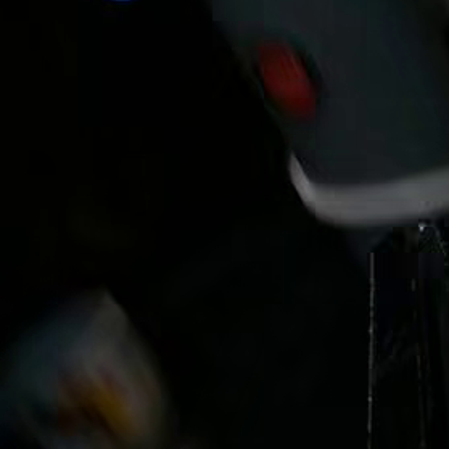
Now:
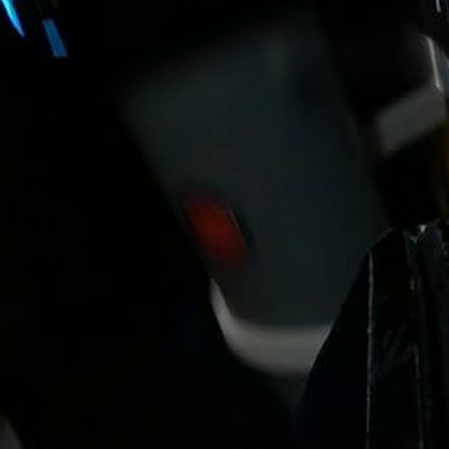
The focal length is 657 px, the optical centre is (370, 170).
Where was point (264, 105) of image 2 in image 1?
out of view
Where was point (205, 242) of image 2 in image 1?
[278, 98]
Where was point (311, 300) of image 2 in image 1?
[386, 152]
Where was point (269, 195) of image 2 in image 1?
[337, 41]
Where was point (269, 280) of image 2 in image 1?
[343, 134]
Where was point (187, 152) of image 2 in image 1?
[254, 1]
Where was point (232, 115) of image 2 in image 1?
out of view
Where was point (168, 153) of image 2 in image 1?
[235, 6]
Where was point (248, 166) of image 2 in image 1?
[314, 11]
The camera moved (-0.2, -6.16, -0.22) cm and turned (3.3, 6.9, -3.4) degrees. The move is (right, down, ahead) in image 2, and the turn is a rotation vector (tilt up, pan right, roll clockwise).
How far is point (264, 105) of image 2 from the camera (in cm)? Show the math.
Same point in image 1: out of view, so can't triangulate
Depth: about 32.2 cm
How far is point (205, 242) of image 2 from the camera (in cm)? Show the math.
Same point in image 1: (278, 98)
Lens distortion: small
Without the rotation = (278, 98) rotated by (-3.3, -6.9, 3.4) degrees = (200, 127)
Parallax in y = 127 - 242 = -115 px
Pixels from centre = 127 - 170 = -43 px
Depth = (focal length * move down - pixels from centre * move ahead) / parallax = (657 * (-6.16) - (-43) * (-0.22)) / (-115) = (-4047.12 - 9.46) / (-115) = -4056.58 / (-115) = 35.3 cm
